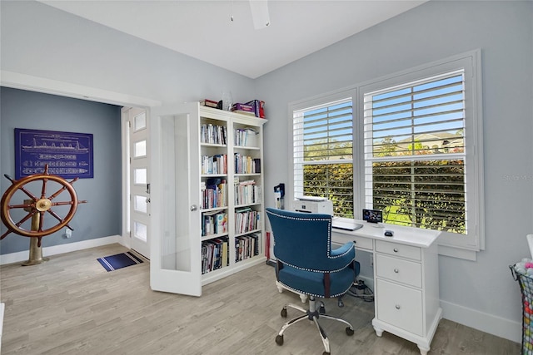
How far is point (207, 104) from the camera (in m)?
2.889
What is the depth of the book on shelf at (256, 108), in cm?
330.7
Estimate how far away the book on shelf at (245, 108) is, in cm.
312.3
